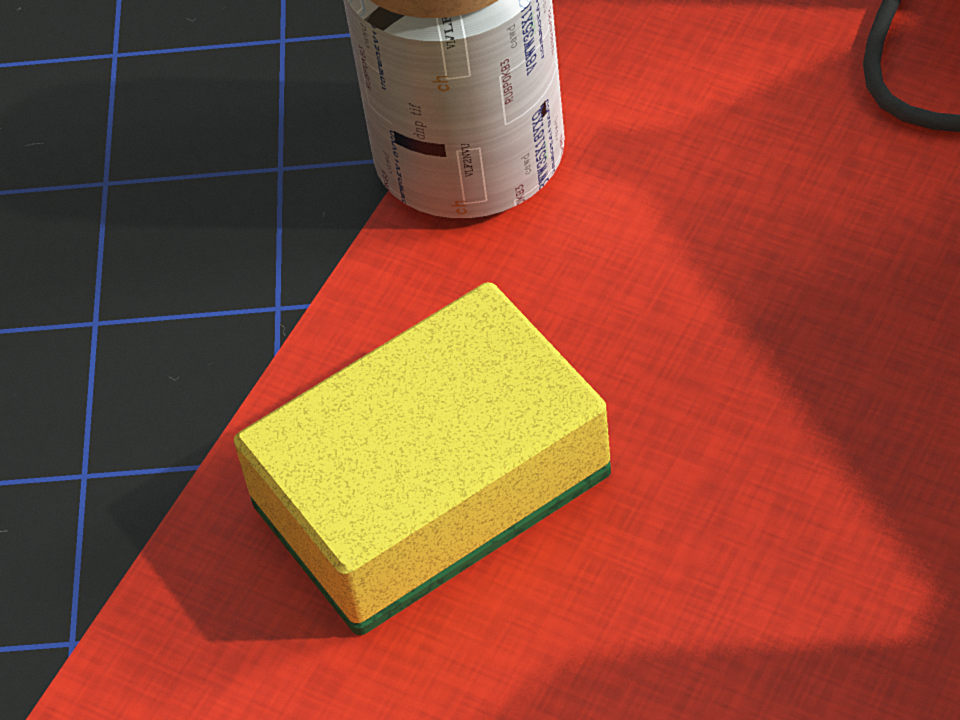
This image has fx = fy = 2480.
Query: Looking at this photo, what's the depth of the sponge near x=425, y=456?
Options: 70.9 cm | 39.5 cm
Result: 70.9 cm
Query: Looking at this photo, what's the depth of the surface at x=915, y=652?
Options: 69.9 cm | 147.4 cm
Result: 69.9 cm
Query: Looking at this photo, what's the depth of the surface at x=380, y=511?
Options: 69.9 cm | 122.0 cm
Result: 69.9 cm
Query: Looking at this photo, what's the depth of the surface at x=565, y=373?
Options: 155.4 cm | 72.2 cm
Result: 72.2 cm
Query: Looking at this photo, what's the depth of the surface at x=361, y=520?
Options: 126.5 cm | 69.8 cm
Result: 69.8 cm
